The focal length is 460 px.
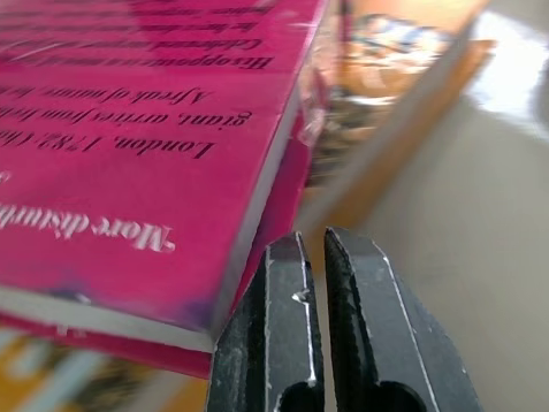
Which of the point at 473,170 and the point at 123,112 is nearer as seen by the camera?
the point at 123,112

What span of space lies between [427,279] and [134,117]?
0.297ft

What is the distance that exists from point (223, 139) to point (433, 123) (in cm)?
9.5

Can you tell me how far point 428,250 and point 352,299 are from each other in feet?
0.24

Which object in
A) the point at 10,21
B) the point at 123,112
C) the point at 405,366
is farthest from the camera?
the point at 10,21

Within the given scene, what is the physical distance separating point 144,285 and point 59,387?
0.03 meters

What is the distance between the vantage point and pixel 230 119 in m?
0.10

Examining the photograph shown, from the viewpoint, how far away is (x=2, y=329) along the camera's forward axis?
10.3 cm

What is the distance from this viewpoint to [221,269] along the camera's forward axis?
0.262ft

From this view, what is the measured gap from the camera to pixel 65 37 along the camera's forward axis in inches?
5.15

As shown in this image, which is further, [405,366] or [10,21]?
[10,21]

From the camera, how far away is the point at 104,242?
8.8 centimetres

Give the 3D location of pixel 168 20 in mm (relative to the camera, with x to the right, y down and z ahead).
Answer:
(-30, -52, 126)

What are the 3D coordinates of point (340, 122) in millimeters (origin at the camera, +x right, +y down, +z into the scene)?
(18, -23, 124)

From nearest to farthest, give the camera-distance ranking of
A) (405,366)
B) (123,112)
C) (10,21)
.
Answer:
1. (405,366)
2. (123,112)
3. (10,21)

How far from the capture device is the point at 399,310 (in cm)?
6.9

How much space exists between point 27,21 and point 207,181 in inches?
3.82

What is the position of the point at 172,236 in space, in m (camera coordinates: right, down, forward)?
(-0.019, 0.006, 0.085)

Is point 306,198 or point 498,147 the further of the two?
point 498,147

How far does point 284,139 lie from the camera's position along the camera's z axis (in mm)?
105

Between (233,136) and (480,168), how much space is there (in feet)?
0.31

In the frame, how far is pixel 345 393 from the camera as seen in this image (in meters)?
0.07

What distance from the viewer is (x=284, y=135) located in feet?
0.34
